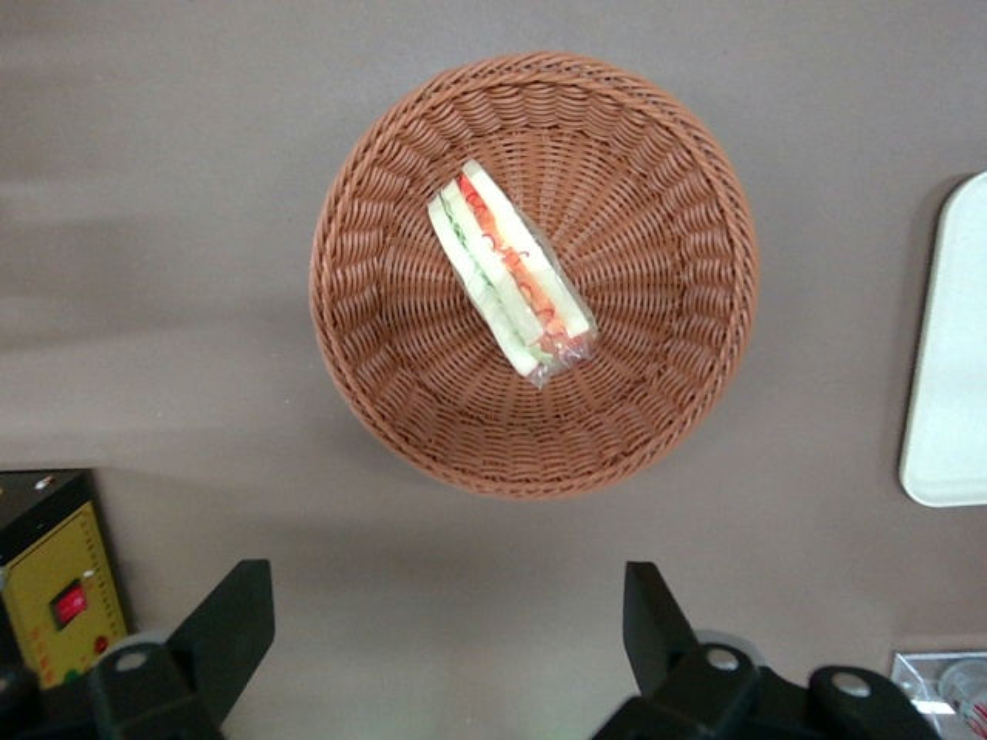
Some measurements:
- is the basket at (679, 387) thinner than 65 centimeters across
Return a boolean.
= true
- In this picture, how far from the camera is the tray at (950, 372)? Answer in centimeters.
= 46.5
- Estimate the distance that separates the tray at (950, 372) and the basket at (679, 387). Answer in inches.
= 9.0
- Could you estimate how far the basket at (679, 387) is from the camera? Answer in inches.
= 16.8
